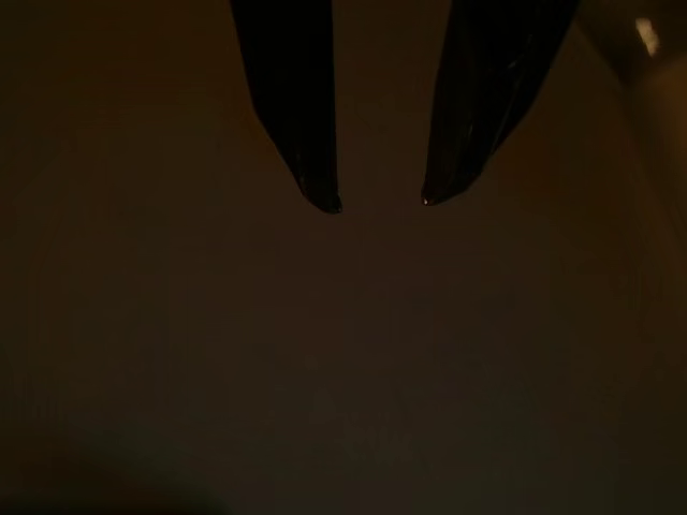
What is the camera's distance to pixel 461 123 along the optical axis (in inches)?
3.15

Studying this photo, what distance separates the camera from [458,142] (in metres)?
0.083
